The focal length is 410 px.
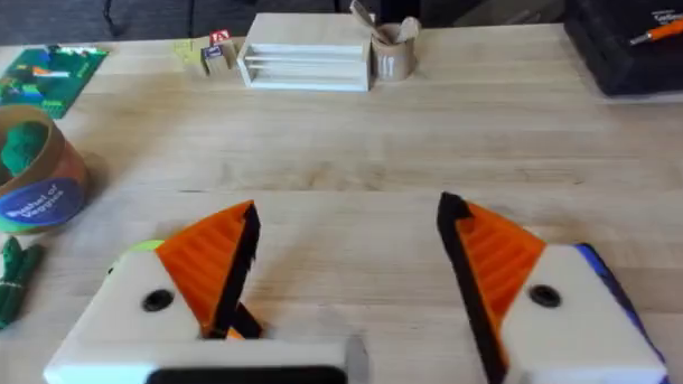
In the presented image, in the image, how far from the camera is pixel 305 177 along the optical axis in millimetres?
530

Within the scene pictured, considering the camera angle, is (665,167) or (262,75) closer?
(665,167)

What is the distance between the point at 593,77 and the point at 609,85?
0.044 meters

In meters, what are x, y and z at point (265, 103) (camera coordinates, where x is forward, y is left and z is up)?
(0.613, 0.114, 0.133)

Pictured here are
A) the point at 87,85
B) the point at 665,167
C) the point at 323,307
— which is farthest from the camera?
the point at 87,85

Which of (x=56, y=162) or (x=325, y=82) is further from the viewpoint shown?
(x=325, y=82)

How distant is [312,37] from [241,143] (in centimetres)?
19.4

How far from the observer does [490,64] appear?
2.056 ft

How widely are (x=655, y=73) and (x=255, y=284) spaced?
570 millimetres

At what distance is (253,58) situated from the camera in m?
0.605

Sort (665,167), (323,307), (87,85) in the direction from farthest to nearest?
(87,85) > (665,167) > (323,307)

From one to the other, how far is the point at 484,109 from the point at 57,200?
560mm

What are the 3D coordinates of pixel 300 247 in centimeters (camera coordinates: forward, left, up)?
(47.3, 4.7, -6.5)

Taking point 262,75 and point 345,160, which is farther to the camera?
point 262,75

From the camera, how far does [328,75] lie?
615mm

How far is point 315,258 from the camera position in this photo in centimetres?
46.5

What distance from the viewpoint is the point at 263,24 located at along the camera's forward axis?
63.7 centimetres

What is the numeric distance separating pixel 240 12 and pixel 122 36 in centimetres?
68.7

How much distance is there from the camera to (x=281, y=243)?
478 mm

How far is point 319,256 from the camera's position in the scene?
465mm

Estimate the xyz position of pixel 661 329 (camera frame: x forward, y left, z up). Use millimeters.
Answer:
(398, -307, -133)

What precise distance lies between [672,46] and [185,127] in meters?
0.662

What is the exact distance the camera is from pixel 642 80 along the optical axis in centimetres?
53.9
